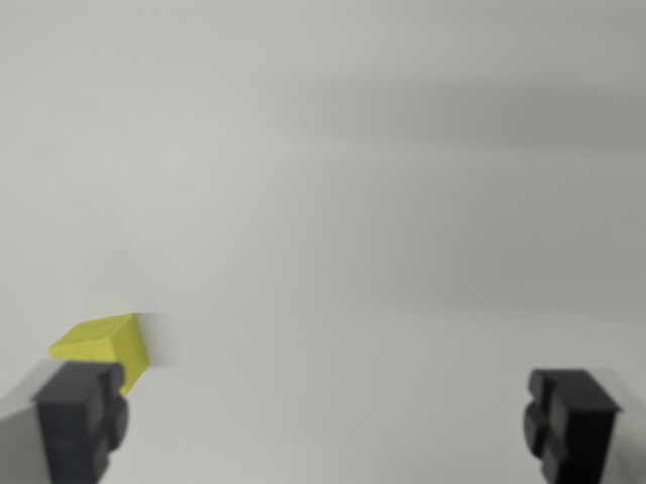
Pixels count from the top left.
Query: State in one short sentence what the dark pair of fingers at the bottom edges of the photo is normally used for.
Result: They are normally used for grasping and picking up objects.
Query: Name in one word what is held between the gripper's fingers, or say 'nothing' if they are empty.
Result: Nothing
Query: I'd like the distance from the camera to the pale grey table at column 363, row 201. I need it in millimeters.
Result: 445
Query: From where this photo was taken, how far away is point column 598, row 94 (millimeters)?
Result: 423
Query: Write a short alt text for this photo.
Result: A yellow-green block sits near the left finger of an open gripper above a plain pale grey surface.
